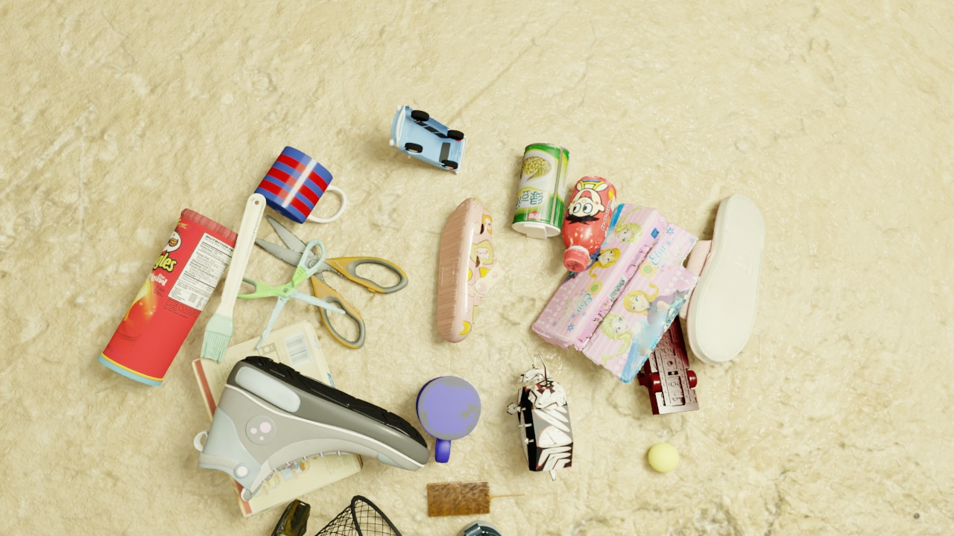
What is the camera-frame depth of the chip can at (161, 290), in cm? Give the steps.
Edge pixels: (214, 220), (124, 376)
Actual size across the view ≈ 22.9 cm
Size in the image = √((214 - 124)² + (376 - 220)²) = 180 px
Focal length ≈ 680 px
Distance from the camera = focal length × actual size / size in the image = 680 × 22.9 / 180 = 86.5 cm
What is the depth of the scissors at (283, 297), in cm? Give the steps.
Edge pixels: (237, 296), (325, 258)
Actual size across the view ≈ 12.6 cm
Size in the image = √((325 - 237)² + (296 - 258)²) = 96 px
Distance from the camera = focal length × actual size / size in the image = 680 × 12.6 / 96 = 89.2 cm
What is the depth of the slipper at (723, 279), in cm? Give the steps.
Edge pixels: (737, 194), (708, 363)
Actual size across the view ≈ 24.1 cm
Size in the image = √((737 - 708)² + (363 - 194)²) = 171 px
Distance from the camera = focal length × actual size / size in the image = 680 × 24.1 / 171 = 95.8 cm
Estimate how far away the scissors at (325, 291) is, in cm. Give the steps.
Edge pixels: (265, 218), (408, 280)
Actual size across the view ≈ 21.3 cm
Size in the image = √((408 - 265)² + (280 - 218)²) = 156 px
Distance from the camera = focal length × actual size / size in the image = 680 × 21.3 / 156 = 92.8 cm
